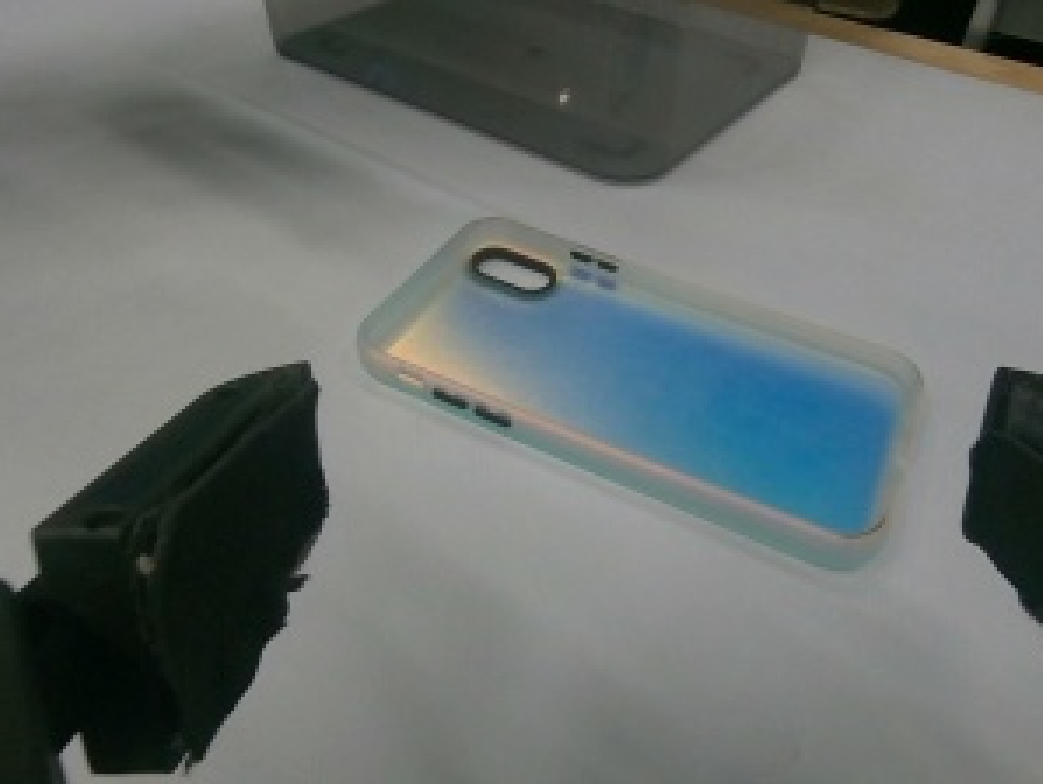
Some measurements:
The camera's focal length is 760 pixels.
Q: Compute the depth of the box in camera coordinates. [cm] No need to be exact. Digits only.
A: 27
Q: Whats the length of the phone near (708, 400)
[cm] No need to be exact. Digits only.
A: 15
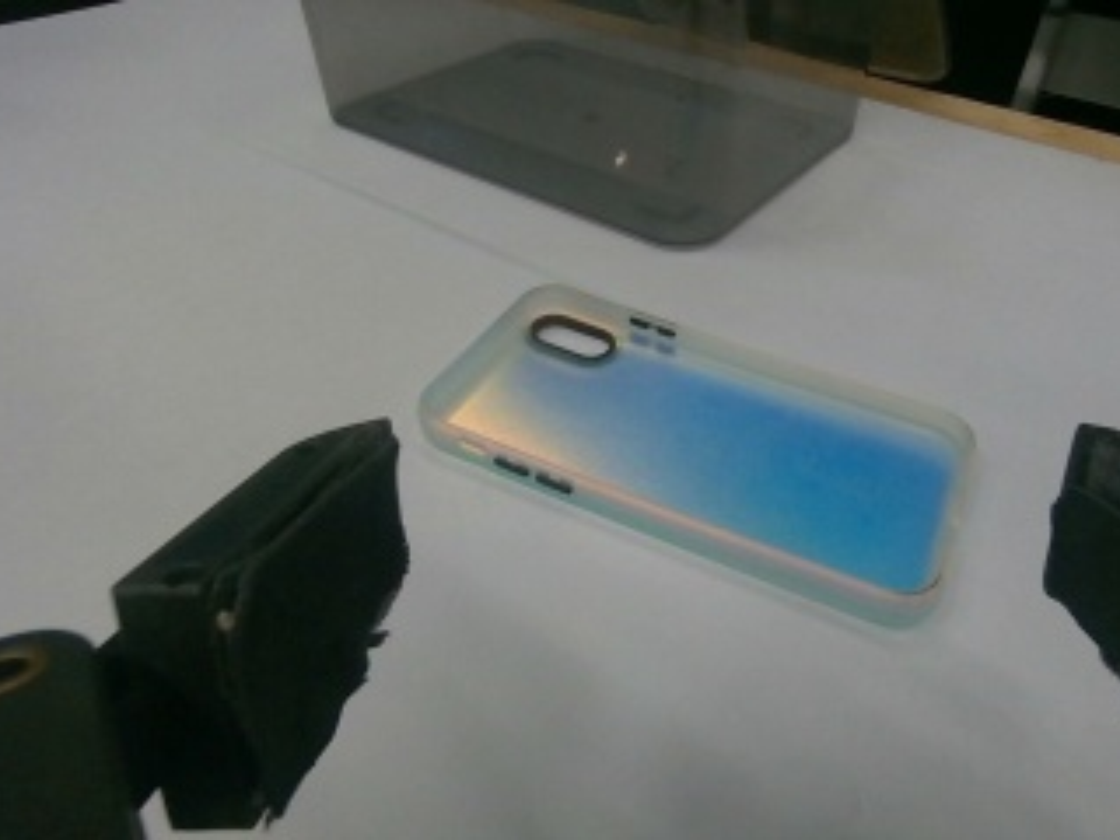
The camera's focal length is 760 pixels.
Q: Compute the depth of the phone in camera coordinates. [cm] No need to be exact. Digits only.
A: 21
